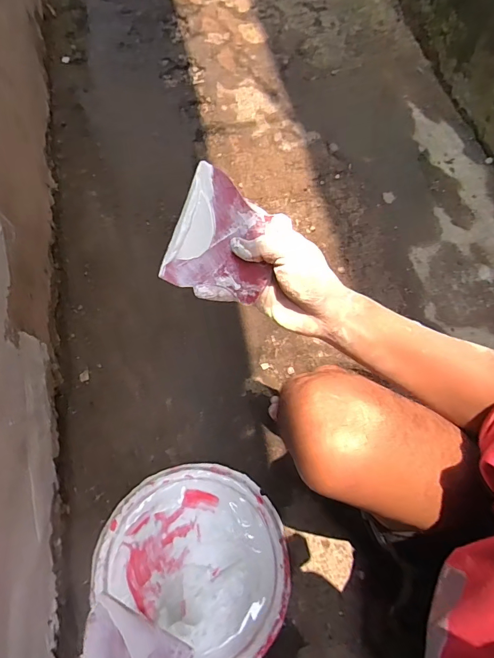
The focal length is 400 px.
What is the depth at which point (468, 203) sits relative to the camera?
3.421ft

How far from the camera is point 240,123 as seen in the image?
45.98 inches

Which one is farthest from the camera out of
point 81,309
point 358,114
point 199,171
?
point 358,114

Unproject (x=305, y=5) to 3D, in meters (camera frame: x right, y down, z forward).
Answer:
(0.217, -1.190, 1.475)

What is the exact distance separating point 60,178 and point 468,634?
1.159 metres

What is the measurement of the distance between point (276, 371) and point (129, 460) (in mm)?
330

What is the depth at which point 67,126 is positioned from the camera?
3.742 feet

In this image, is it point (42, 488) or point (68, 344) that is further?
point (68, 344)

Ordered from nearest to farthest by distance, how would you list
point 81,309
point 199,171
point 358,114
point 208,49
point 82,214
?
1. point 199,171
2. point 81,309
3. point 82,214
4. point 358,114
5. point 208,49

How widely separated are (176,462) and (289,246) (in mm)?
506

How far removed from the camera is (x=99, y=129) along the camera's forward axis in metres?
1.149

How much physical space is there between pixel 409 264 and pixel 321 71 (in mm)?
750

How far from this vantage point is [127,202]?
3.443 feet

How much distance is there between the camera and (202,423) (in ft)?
2.582

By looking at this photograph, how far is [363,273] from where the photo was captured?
928 millimetres

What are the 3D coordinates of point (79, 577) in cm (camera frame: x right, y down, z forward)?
(-27.2, 40.5, 65.3)

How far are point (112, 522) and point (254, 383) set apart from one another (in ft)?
1.148

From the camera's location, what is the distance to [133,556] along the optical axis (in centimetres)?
66.0

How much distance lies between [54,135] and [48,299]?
588 mm

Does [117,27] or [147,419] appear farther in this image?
[117,27]

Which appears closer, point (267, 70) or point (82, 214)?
point (82, 214)

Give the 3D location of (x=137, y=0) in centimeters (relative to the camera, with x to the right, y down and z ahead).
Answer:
(-40.0, -120.7, 147.2)

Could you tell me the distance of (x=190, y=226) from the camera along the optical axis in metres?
0.413
